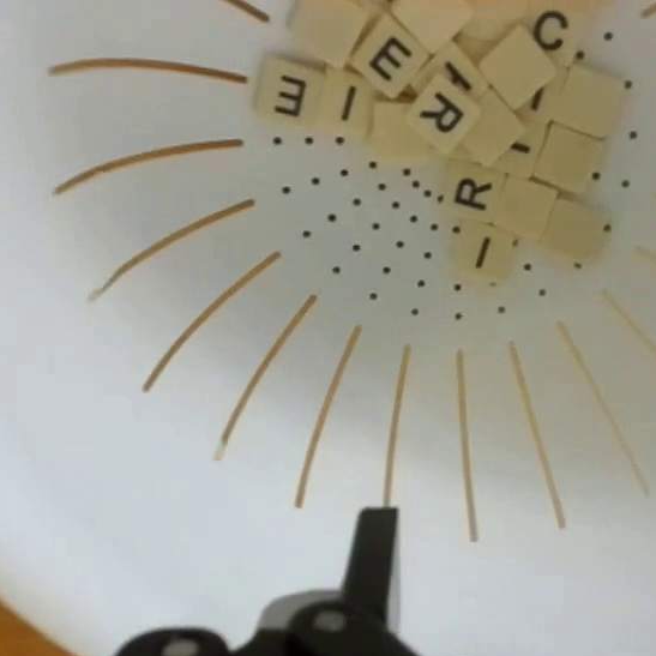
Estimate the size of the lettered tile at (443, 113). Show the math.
Actual size ~ 2.0 cm
Opposite edges: (423, 138), (463, 90)
Apparent size = sqrt((463 - 423)**2 + (138 - 90)**2) = 62 px
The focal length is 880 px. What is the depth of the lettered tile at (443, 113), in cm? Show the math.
Distance from the camera = focal length * actual size / apparent size = 880 * 2.0 / 62 = 28.4 cm
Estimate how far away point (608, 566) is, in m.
0.268
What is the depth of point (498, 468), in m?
0.291
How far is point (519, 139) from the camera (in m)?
0.294
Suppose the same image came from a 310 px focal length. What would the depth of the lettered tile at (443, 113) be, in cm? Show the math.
Distance from the camera = focal length * actual size / apparent size = 310 * 2.0 / 62 = 10.0 cm
